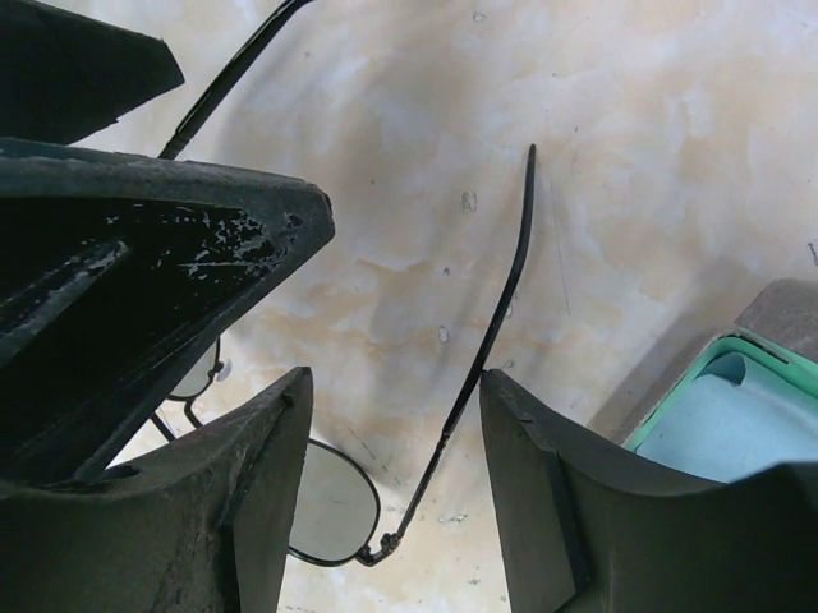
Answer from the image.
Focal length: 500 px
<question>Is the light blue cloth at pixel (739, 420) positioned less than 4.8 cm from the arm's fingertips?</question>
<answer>No</answer>
